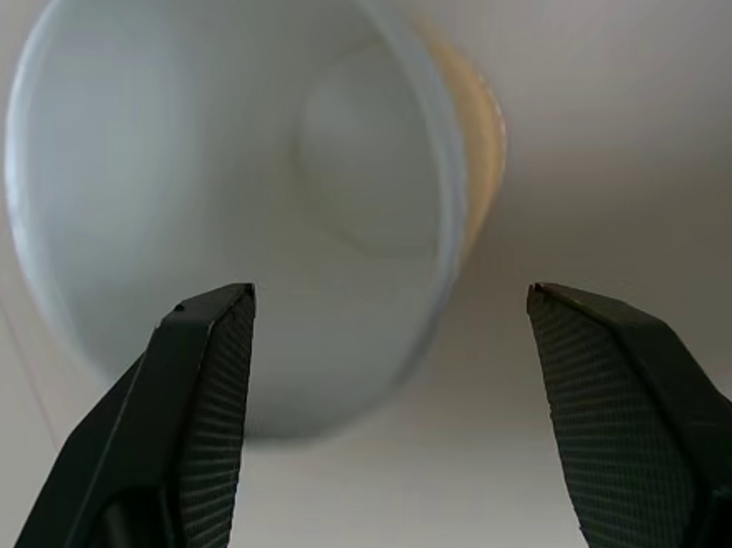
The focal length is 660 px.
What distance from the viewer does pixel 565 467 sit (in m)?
0.095

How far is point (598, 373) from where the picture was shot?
0.269 feet

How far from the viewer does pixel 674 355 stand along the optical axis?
3.00 inches

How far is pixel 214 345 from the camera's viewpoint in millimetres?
75

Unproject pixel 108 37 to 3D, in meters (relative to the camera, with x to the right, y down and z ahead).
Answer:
(-0.041, -0.037, 0.099)

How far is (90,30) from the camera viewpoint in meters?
0.096

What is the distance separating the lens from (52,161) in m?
0.106

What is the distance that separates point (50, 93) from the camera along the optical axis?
0.316 feet

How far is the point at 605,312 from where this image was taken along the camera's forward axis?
86 mm

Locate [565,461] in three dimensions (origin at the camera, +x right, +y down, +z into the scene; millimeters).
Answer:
(28, 27, 95)

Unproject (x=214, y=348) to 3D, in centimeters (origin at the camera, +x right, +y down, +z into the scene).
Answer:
(-1.8, 0.9, 7.5)

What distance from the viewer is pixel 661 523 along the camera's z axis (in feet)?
0.225
